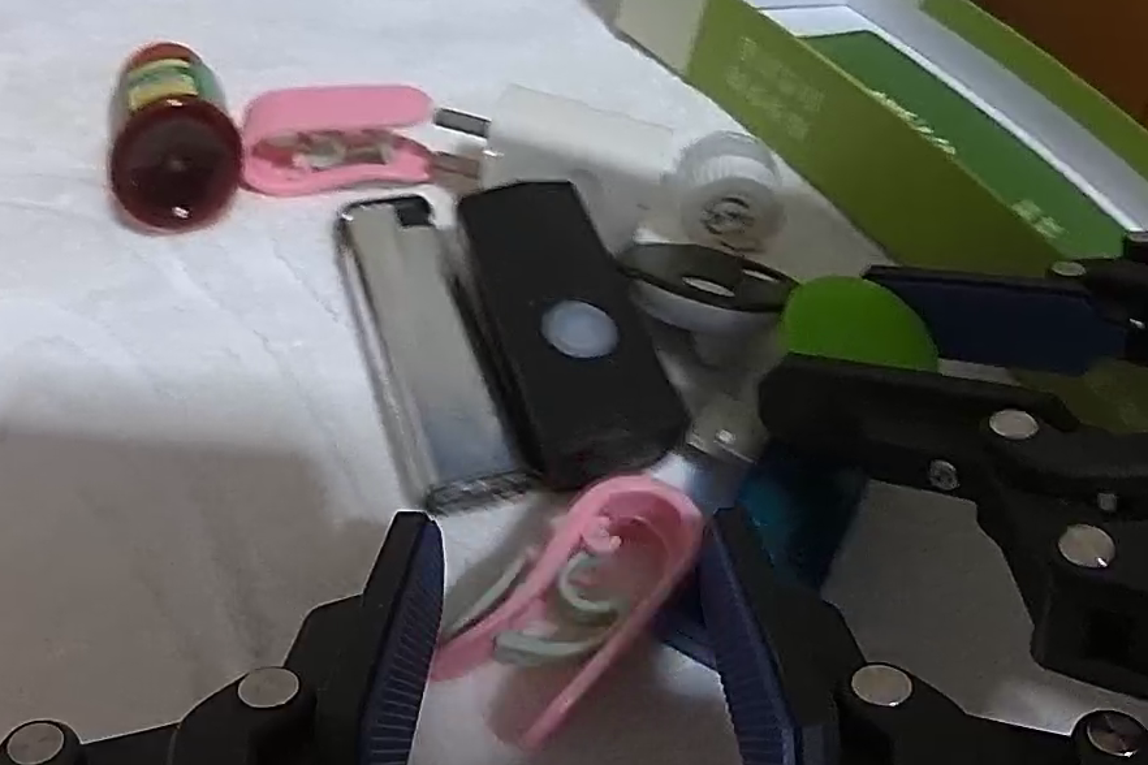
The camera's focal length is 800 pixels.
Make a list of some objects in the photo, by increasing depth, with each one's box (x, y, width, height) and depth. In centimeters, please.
1. pink plastic clip: [431, 475, 273, 274]; 12.6 cm
2. silver metal case: [336, 195, 196, 316]; 13.7 cm
3. black remote control: [458, 182, 231, 308]; 13.9 cm
4. brown glass bottle: [108, 43, 135, 187]; 15.4 cm
5. white power adapter: [435, 86, 241, 166]; 17.1 cm
6. pink plastic clip: [241, 86, 192, 110]; 17.8 cm

